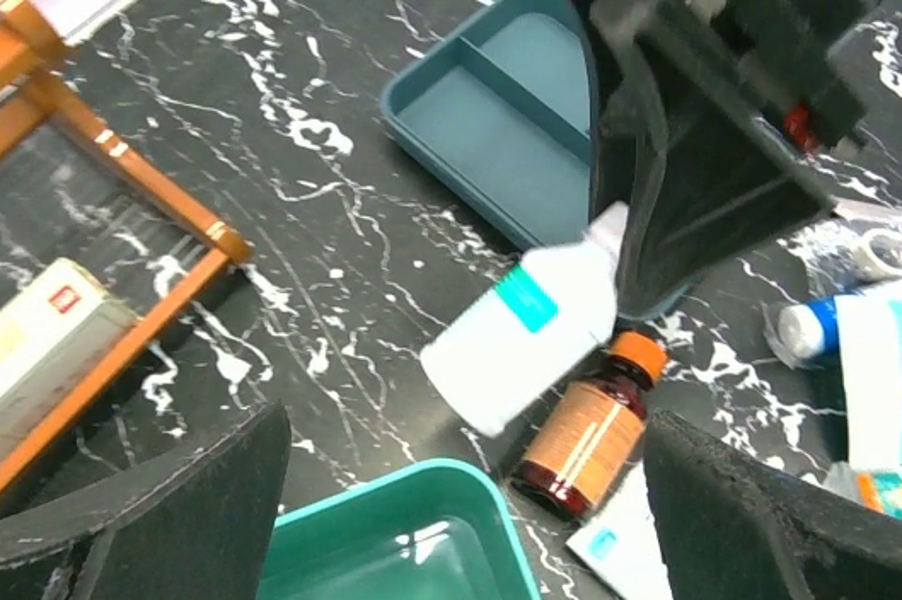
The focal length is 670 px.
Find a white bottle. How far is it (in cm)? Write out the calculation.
Pixel: (529, 329)
Edges: (509, 273), (582, 357)
Size in pixels = √((582 - 509)² + (357 - 273)²) = 111 px
Physical size ≈ 4.1 cm
Depth = focal length × physical size / size in pixels = 670 × 4.1 / 111 = 24.7 cm
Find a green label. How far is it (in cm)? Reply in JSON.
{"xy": [519, 290], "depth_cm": 24.7}
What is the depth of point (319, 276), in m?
0.395
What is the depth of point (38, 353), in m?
0.315
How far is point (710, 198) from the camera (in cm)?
21.6
